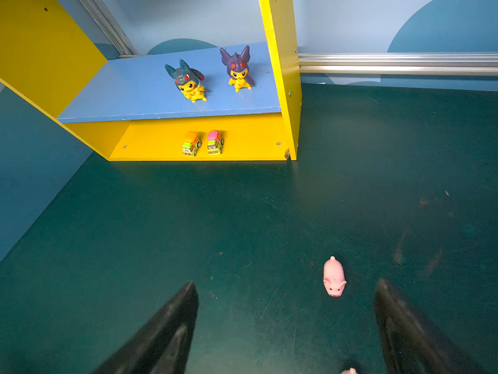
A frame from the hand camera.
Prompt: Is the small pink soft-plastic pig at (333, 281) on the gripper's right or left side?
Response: Right!

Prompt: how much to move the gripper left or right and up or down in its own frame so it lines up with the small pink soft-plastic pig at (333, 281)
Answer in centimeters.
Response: Shift 8.0cm right and 18.5cm down.

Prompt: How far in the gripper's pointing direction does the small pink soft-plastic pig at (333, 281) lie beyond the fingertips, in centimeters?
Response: Still 15.4cm.

